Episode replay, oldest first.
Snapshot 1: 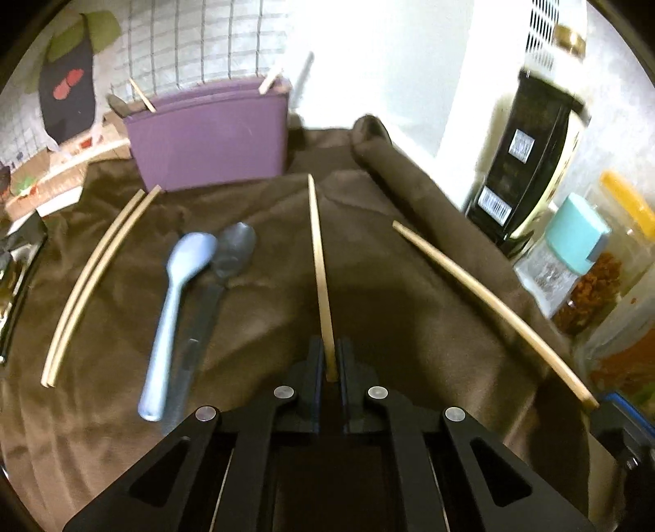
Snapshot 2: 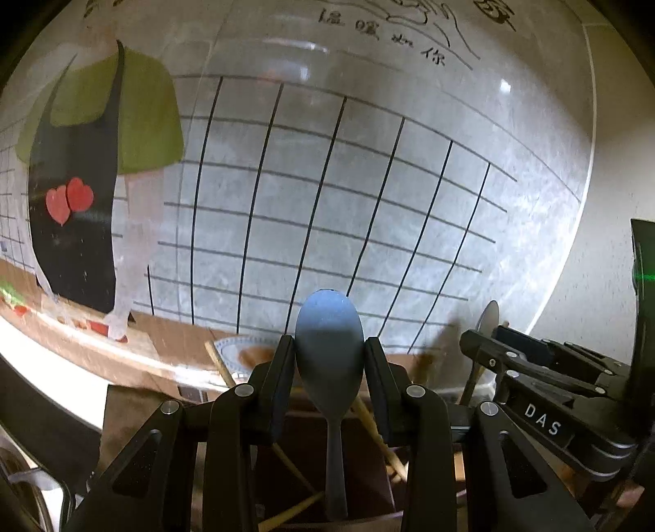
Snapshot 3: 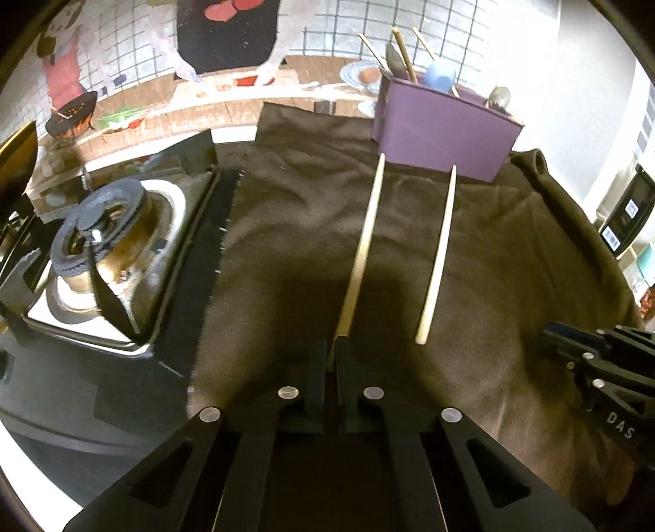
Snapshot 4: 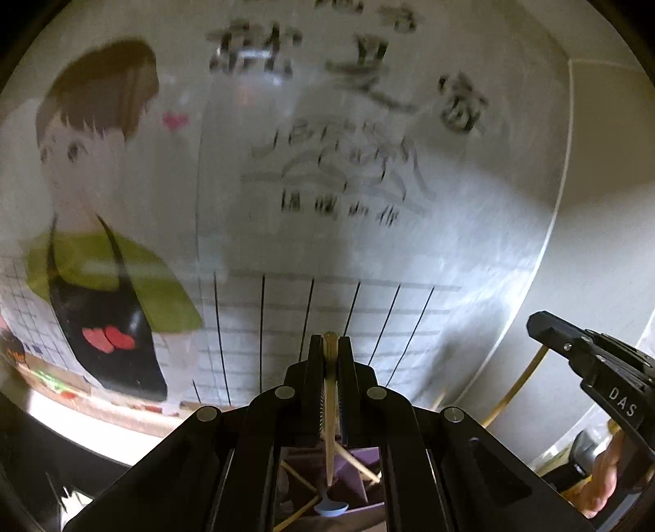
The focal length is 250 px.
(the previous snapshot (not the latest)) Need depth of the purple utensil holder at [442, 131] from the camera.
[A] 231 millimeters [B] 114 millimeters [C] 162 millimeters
A
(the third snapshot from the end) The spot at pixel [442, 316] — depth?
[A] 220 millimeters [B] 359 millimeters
A
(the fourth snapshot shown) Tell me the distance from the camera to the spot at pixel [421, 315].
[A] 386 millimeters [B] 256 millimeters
B
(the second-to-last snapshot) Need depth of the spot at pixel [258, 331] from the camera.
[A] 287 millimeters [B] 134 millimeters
B
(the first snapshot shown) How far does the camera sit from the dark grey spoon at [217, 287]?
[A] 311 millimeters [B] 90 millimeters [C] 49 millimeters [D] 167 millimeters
D
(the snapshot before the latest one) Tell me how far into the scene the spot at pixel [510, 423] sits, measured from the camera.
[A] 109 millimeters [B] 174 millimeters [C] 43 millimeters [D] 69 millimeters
A
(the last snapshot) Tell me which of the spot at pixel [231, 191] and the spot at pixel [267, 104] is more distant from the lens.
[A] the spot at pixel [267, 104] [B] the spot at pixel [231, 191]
B
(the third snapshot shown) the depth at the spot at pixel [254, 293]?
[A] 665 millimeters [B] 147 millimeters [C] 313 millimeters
B
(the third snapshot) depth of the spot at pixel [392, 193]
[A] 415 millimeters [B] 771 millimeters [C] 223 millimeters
C
